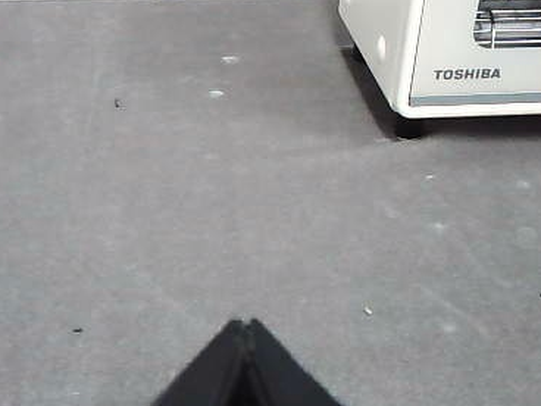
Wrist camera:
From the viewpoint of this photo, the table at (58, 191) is 15.5in away.
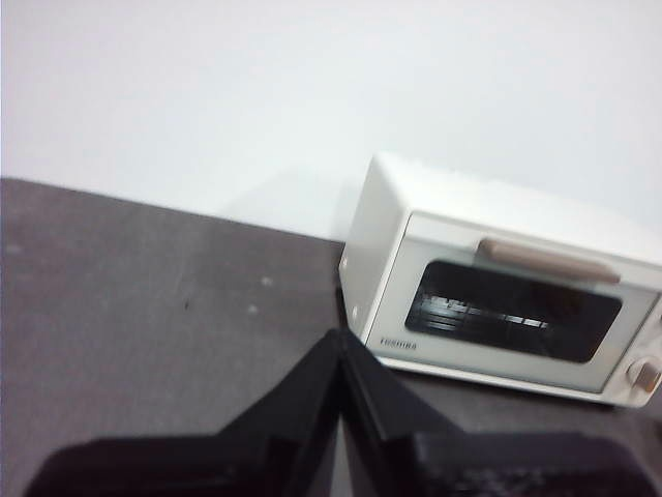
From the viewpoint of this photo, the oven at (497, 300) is 19.1in away.
